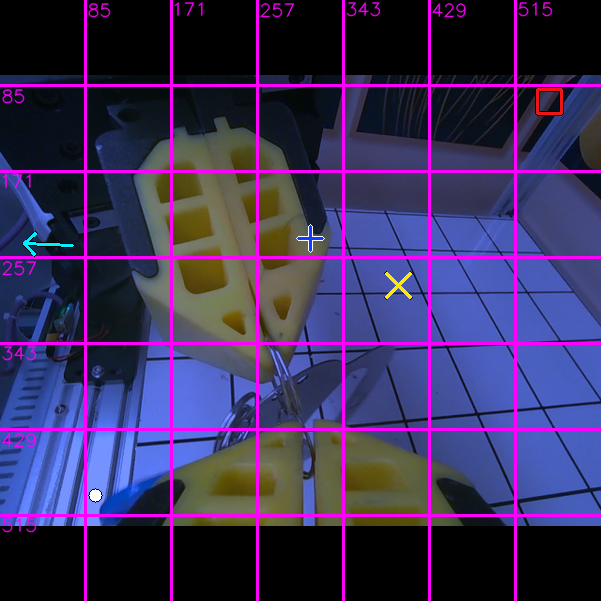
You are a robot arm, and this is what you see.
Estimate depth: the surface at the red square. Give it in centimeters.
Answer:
66.6
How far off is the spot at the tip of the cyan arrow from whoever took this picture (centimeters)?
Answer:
51.1
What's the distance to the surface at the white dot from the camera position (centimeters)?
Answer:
34.0
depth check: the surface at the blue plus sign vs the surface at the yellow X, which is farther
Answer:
surface at the yellow X
